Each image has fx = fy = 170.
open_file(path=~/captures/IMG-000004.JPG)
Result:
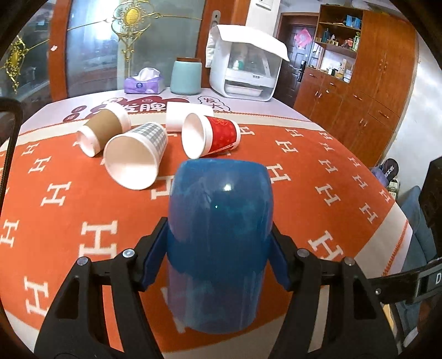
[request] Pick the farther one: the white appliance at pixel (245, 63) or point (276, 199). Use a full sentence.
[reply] When the white appliance at pixel (245, 63) and point (276, 199) are compared by camera distance, the farther is the white appliance at pixel (245, 63).
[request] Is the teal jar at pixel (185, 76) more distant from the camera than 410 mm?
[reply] yes
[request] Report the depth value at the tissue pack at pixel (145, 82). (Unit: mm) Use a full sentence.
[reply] The tissue pack at pixel (145, 82) sits 502 mm from the camera.
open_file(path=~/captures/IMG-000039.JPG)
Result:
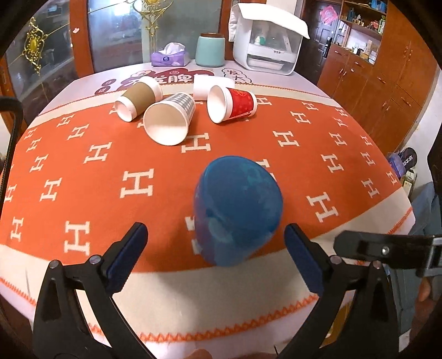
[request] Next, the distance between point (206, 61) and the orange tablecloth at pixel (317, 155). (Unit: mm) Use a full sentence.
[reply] Taking depth into account, point (206, 61) and the orange tablecloth at pixel (317, 155) are 525 mm apart.
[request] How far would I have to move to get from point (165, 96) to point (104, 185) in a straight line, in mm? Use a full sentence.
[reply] Point (165, 96) and point (104, 185) sit about 271 mm from each other.
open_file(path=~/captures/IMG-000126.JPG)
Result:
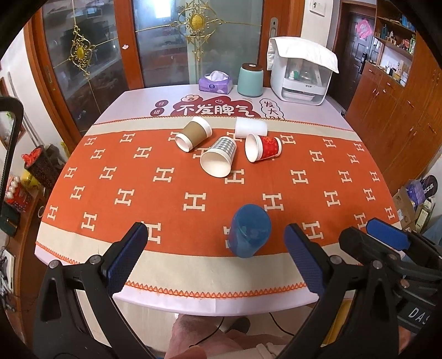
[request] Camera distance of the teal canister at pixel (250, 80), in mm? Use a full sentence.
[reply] The distance between the lens and the teal canister at pixel (250, 80) is 636 mm.
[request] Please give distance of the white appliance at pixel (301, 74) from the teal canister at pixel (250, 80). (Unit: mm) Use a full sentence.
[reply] The white appliance at pixel (301, 74) and the teal canister at pixel (250, 80) are 239 mm apart.
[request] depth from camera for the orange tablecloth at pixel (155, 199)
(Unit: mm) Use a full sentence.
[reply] The camera depth at the orange tablecloth at pixel (155, 199) is 374 mm.
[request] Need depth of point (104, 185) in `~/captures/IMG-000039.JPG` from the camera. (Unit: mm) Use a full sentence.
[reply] The photo places point (104, 185) in `~/captures/IMG-000039.JPG` at a depth of 209 mm.
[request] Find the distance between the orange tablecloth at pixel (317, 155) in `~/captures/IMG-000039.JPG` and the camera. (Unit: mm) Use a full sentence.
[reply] The distance from the camera to the orange tablecloth at pixel (317, 155) in `~/captures/IMG-000039.JPG` is 297 mm.
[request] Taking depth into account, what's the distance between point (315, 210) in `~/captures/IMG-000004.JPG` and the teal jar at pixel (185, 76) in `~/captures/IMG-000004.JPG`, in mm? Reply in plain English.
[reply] Straight-line distance, point (315, 210) in `~/captures/IMG-000004.JPG` to the teal jar at pixel (185, 76) in `~/captures/IMG-000004.JPG`: 560 mm.
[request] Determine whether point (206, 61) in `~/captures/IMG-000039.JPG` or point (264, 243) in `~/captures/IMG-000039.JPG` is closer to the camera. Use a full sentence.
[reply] From the camera's viewpoint, the closer of point (206, 61) in `~/captures/IMG-000039.JPG` and point (264, 243) in `~/captures/IMG-000039.JPG` is point (264, 243) in `~/captures/IMG-000039.JPG`.
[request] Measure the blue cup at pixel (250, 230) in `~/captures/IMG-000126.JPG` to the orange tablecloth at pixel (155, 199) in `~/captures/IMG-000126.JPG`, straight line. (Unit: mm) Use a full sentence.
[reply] The Euclidean distance from the blue cup at pixel (250, 230) in `~/captures/IMG-000126.JPG` to the orange tablecloth at pixel (155, 199) in `~/captures/IMG-000126.JPG` measures 241 mm.
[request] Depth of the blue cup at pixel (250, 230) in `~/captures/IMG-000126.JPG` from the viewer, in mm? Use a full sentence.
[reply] From the lens, the blue cup at pixel (250, 230) in `~/captures/IMG-000126.JPG` is about 230 mm away.
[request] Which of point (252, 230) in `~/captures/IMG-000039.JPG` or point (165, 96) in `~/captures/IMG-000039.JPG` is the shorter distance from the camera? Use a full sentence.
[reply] Comparing how far point (252, 230) in `~/captures/IMG-000039.JPG` and point (165, 96) in `~/captures/IMG-000039.JPG` are from the camera, the nearer is point (252, 230) in `~/captures/IMG-000039.JPG`.
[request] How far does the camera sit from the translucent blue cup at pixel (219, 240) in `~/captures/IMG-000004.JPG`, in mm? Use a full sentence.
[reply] The estimated depth of the translucent blue cup at pixel (219, 240) in `~/captures/IMG-000004.JPG` from the camera is 78 mm.
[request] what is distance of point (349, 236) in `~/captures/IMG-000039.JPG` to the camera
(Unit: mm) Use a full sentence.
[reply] Looking through the camera, point (349, 236) in `~/captures/IMG-000039.JPG` is about 85 mm away.
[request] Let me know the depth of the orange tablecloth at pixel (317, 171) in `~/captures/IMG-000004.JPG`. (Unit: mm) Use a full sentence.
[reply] The depth of the orange tablecloth at pixel (317, 171) in `~/captures/IMG-000004.JPG` is 313 mm.
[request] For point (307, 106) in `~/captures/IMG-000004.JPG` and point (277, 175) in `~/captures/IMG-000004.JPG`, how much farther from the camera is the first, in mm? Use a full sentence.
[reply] The camera's distance to point (307, 106) in `~/captures/IMG-000004.JPG` is greater than its distance to point (277, 175) in `~/captures/IMG-000004.JPG` by 1721 mm.
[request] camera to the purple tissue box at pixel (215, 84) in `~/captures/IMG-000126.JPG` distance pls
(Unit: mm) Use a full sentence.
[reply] The depth of the purple tissue box at pixel (215, 84) in `~/captures/IMG-000126.JPG` is 681 mm.
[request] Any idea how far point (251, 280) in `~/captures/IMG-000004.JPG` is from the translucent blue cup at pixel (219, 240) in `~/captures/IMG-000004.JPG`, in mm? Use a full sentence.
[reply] The real-world distance between point (251, 280) in `~/captures/IMG-000004.JPG` and the translucent blue cup at pixel (219, 240) in `~/captures/IMG-000004.JPG` is approximately 33 mm.
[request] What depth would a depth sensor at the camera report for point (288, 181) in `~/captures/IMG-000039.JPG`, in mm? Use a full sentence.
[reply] Point (288, 181) in `~/captures/IMG-000039.JPG` is at a depth of 246 mm.
